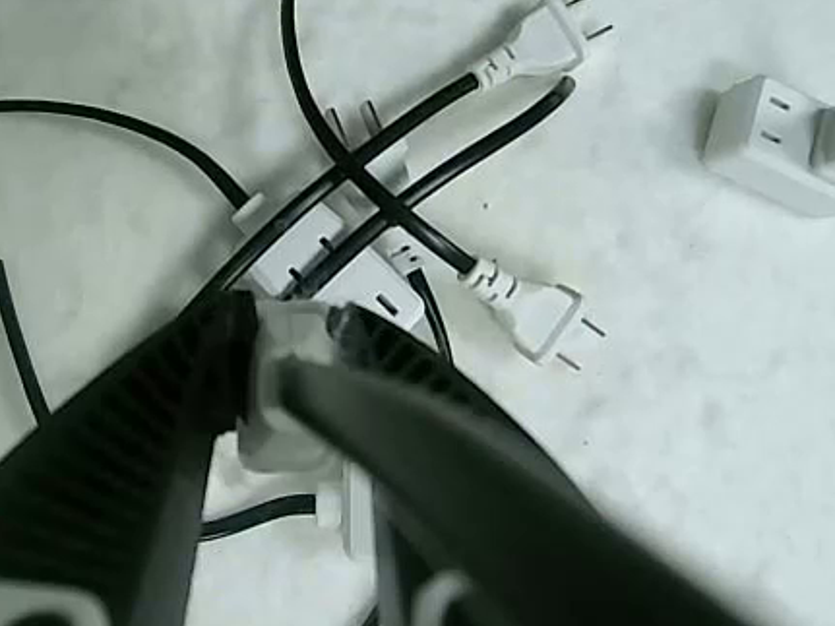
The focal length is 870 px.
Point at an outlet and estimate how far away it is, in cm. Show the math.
Pixel: (773, 146)
Endpoints: (773, 201), (821, 104)
Apparent size = √((821 − 773)² + (201 − 104)²) = 108 px
True size ≈ 3.3 cm
Depth = focal length × true size / apparent size = 870 × 3.3 / 108 = 26.6 cm
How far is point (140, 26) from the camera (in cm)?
25.6
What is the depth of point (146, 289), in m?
0.240
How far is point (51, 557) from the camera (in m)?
0.082
